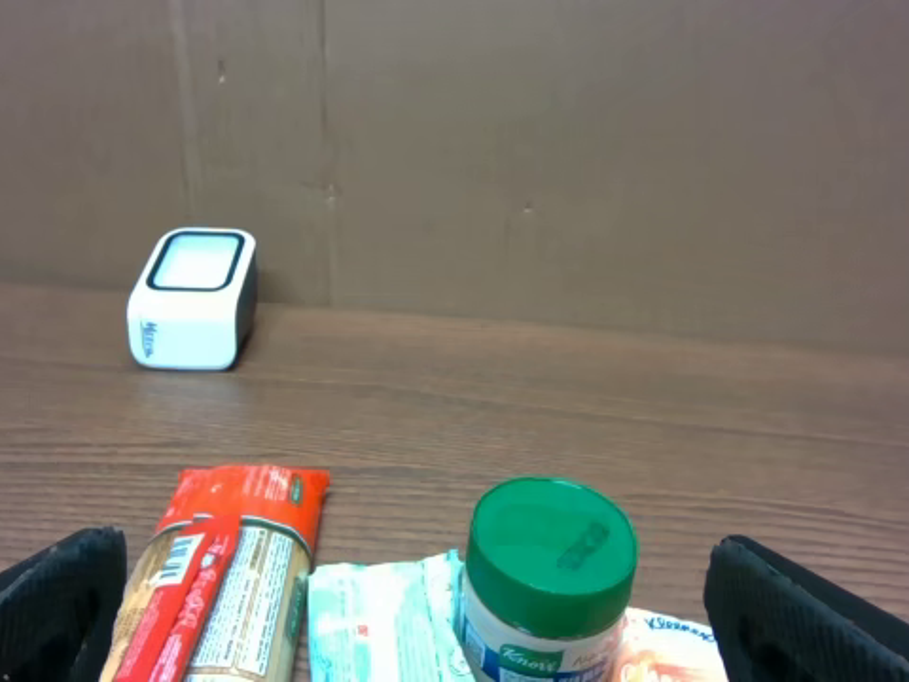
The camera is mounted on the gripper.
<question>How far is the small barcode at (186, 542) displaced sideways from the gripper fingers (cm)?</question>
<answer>Left 10.9 cm.</answer>
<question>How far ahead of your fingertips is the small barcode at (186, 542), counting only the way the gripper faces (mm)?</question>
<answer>149 mm.</answer>
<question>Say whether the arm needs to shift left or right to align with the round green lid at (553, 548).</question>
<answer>Right.</answer>
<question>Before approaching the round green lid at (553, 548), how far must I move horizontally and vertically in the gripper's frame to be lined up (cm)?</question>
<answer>Right 5.2 cm and down 9.7 cm.</answer>
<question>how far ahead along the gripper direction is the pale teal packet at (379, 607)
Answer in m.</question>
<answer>0.130 m.</answer>
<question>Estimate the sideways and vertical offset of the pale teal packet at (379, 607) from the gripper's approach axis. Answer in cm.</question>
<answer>Left 1.7 cm and down 15.4 cm.</answer>
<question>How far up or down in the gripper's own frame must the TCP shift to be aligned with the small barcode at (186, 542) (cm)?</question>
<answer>Down 13.6 cm.</answer>
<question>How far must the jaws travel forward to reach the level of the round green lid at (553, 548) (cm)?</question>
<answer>10.7 cm.</answer>
